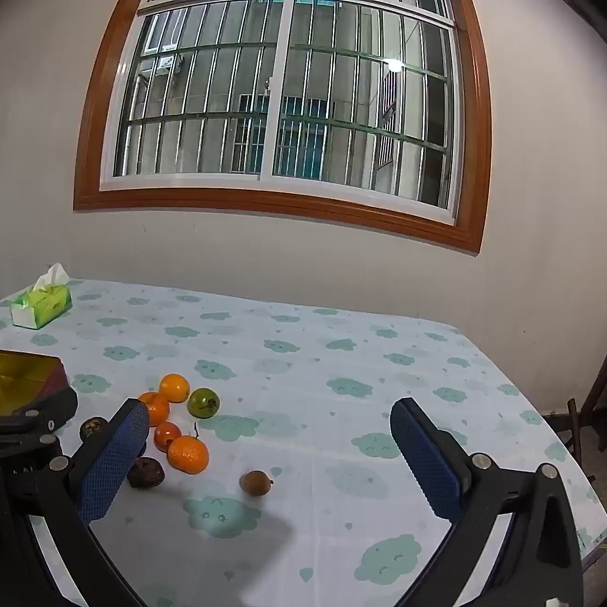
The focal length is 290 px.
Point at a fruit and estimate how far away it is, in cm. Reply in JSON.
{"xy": [203, 403], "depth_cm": 31.2}
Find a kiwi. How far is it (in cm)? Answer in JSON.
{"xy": [255, 483], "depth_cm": 22.8}
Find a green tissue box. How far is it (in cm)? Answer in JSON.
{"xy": [34, 308], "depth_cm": 43.4}
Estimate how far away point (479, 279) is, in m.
0.823
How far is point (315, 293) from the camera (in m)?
0.913
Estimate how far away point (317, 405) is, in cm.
36.9
